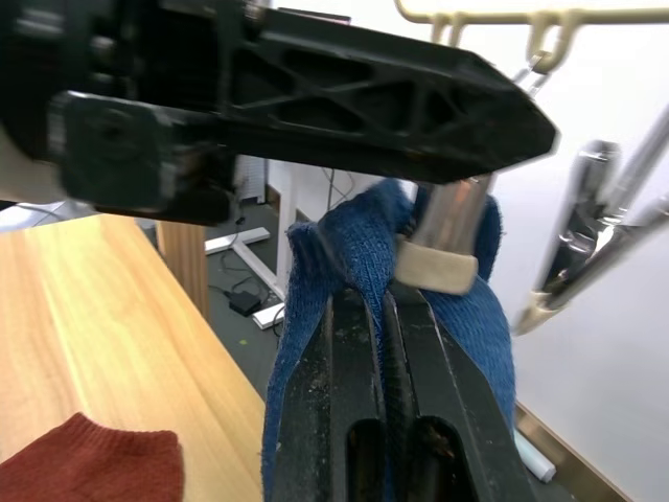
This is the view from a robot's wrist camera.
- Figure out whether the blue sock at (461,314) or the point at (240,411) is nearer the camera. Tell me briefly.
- That would be the blue sock at (461,314).
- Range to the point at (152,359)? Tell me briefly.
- I'd say 30.6 cm.
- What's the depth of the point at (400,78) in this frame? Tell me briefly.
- 7.6 cm.
